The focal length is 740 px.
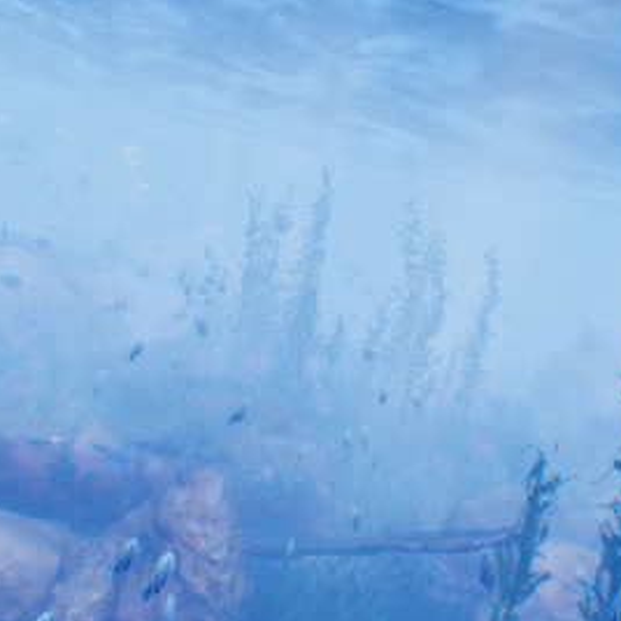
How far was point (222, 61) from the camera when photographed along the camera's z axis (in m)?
29.9

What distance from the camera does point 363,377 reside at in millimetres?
28826

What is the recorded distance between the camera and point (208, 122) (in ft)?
166

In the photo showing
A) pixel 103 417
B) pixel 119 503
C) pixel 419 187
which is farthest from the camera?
pixel 419 187

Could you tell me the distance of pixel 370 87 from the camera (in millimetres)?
28664

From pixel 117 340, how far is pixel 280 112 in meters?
16.1

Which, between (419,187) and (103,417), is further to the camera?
(419,187)

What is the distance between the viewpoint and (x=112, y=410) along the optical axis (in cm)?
2107

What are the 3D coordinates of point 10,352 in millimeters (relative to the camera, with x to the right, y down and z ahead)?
(-10173, 1301, 25518)

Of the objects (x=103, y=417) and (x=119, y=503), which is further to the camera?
(x=103, y=417)

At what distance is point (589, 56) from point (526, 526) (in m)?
14.1

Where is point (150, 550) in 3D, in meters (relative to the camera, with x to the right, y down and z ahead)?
(-2.65, 3.89, 12.65)

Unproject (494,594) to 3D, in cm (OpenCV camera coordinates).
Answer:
(321, 488, 1337)

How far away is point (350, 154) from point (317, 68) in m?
24.2

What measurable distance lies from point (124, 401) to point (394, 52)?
45.1ft

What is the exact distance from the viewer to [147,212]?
5569 cm

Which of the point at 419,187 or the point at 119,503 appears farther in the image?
the point at 419,187

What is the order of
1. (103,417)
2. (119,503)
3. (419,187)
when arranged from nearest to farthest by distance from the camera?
1. (119,503)
2. (103,417)
3. (419,187)

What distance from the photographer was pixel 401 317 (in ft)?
92.7

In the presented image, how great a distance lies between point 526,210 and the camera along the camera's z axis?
63427mm

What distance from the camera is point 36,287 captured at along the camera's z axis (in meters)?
28.4

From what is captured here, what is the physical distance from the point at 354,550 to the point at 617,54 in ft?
46.3

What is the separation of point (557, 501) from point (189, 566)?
9.32 meters
